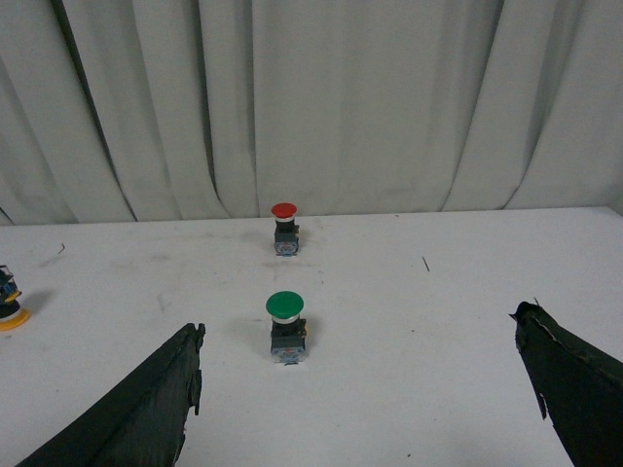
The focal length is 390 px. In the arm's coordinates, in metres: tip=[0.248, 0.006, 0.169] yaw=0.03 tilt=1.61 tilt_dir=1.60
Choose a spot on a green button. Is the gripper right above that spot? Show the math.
Green button: at (284, 305)
Spot straight below the gripper: below the image
Error right in the image ≈ -0.041 m
Error up in the image ≈ 0.238 m
Image right, in the arm's axes = (cos(yaw), sin(yaw)) = (cos(0.03), sin(0.03)) = (1.000, 0.030)
Image up, in the arm's axes = (-sin(yaw), cos(yaw)) = (-0.030, 1.000)
Move = error right × image right + error up × image up = -0.041 × (1.000, 0.030) + 0.238 × (-0.030, 1.000) = (-0.048, 0.237) m
Target = tip + move = (0.248, 0.006) + (-0.048, 0.237) = (0.200, 0.243) m
Length of the move = √((-0.048)² + 0.237²) = 0.242 m
Lined up (within 0.02 m)? 0.242 ≥ 0.02, so no
